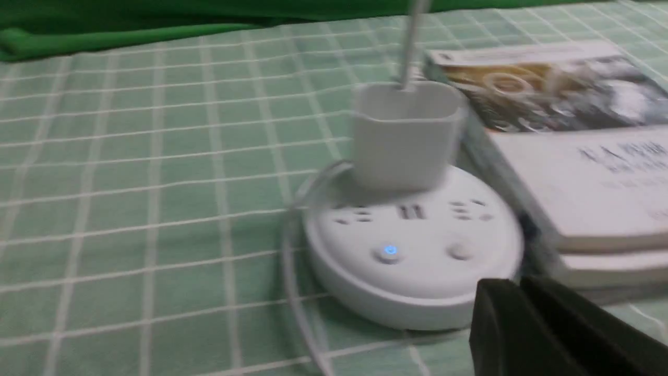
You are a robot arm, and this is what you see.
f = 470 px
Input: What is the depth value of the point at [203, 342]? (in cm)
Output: 26.8 centimeters.
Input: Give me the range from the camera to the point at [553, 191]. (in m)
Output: 0.305 meters.
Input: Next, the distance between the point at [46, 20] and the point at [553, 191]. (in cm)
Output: 54.1 centimeters.
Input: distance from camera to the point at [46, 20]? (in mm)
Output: 520 millimeters.
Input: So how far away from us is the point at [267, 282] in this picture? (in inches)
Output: 11.8 inches.
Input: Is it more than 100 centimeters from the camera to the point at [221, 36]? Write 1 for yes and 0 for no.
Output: 0
